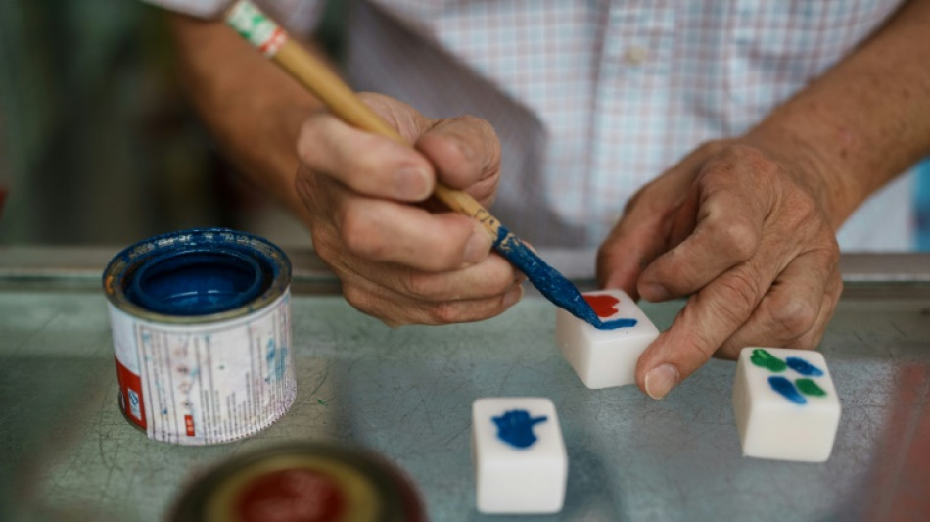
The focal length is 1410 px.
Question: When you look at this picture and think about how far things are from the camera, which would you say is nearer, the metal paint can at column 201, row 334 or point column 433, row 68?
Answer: metal paint can at column 201, row 334

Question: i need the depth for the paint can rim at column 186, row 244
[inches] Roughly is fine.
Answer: 22

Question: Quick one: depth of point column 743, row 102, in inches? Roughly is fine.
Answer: 30

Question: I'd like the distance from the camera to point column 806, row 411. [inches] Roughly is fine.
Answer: 21

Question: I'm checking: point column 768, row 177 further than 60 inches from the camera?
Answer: no

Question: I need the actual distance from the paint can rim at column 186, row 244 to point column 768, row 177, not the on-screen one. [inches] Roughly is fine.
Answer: 10

